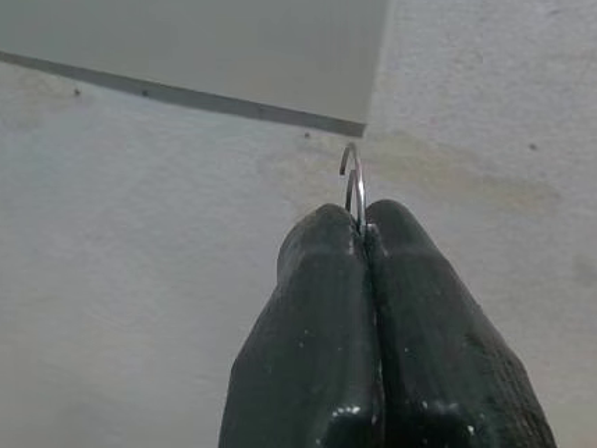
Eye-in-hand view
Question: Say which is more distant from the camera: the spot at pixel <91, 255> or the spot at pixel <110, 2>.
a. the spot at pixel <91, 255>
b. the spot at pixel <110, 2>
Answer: a

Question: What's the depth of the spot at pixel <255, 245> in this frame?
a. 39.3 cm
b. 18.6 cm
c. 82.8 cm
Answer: a

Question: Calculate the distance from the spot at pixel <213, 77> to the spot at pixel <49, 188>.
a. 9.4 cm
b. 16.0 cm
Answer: b

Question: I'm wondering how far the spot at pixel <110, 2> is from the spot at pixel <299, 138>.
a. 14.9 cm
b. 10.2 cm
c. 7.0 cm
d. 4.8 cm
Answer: a

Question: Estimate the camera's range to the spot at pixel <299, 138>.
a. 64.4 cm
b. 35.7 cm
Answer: b

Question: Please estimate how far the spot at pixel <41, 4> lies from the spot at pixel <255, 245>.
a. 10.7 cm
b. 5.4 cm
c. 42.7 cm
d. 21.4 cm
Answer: d

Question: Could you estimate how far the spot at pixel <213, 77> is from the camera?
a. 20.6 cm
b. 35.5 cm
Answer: b

